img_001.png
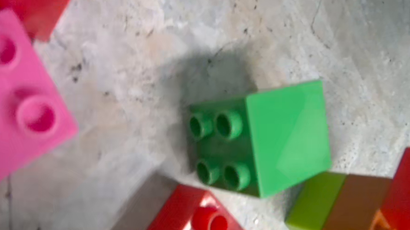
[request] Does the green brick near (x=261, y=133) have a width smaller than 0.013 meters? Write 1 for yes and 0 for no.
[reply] 0
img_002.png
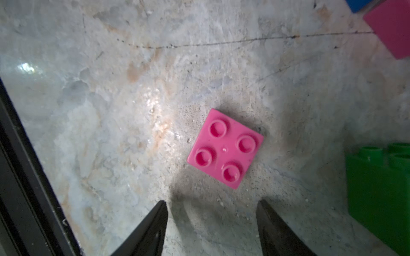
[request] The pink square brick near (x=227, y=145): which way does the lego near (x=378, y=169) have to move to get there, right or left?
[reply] left
